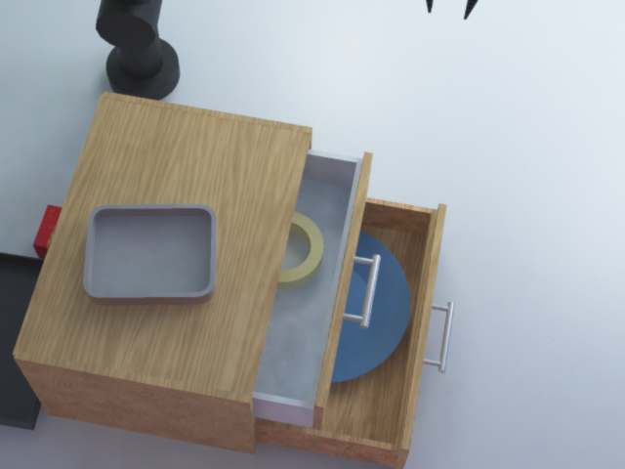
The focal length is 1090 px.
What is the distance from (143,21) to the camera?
1.59 m

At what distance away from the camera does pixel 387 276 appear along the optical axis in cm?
160.0

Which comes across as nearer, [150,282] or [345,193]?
[150,282]

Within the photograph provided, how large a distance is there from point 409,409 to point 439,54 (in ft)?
2.20

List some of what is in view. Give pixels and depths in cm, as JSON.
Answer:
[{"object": "tray", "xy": [150, 254], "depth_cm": 139.2}]

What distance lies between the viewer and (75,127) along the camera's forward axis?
174.1cm

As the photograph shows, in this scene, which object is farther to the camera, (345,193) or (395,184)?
(395,184)

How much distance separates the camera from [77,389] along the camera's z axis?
4.554 ft

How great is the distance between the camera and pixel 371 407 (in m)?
1.52

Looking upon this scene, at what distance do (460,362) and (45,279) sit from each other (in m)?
0.60

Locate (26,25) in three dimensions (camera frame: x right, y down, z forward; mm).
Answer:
(-483, -352, 1833)

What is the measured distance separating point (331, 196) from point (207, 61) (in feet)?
1.31

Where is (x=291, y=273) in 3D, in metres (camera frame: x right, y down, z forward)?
(-0.029, 0.052, 1.473)

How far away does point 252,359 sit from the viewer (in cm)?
133.3

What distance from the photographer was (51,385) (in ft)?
4.58

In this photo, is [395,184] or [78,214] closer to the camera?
[78,214]

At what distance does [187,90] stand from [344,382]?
566mm

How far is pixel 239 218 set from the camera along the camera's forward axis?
142.3 centimetres
